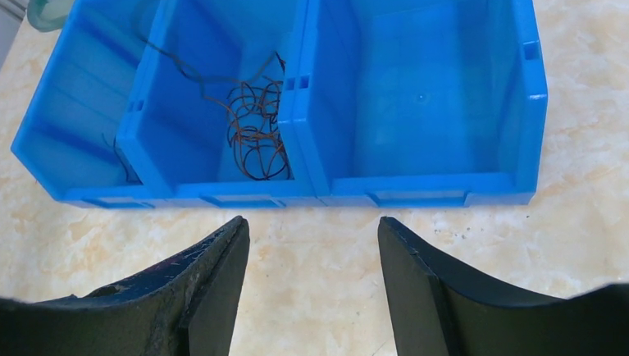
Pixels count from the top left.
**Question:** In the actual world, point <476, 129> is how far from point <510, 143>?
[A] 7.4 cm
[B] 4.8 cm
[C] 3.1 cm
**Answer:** [A]

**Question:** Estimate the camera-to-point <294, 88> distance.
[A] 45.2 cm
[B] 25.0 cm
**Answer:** [B]

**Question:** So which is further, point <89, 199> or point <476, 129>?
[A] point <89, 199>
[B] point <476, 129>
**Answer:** [A]

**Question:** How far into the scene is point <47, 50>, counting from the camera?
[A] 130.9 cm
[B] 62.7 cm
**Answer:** [B]

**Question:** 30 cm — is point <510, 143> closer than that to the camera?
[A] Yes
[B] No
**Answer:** [A]

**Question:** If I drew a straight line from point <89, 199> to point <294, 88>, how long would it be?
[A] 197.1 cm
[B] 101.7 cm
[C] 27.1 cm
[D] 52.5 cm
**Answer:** [C]

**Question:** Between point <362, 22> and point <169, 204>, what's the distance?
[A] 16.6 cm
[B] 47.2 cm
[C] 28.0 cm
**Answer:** [C]

